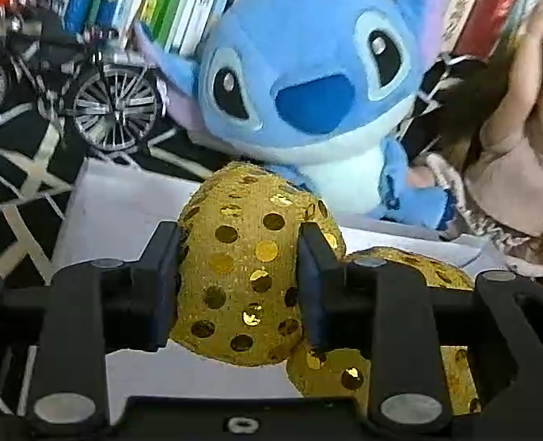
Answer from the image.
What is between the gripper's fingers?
A gold, dark-spotted soft object
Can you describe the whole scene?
A black gripper is in front of a pale, flat surface with shiny spotted gold items on it. Behind them sits a blue plush character with big dark eyes and a large nose. A dark spoked wheel is at the left, and the background is crowded with black-and-white patterns and colourful upright items.
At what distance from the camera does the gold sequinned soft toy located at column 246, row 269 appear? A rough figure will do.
Approximately 136 millimetres
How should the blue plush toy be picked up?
Grip its soft body gently and lift it slowly, without pulling on its ears.
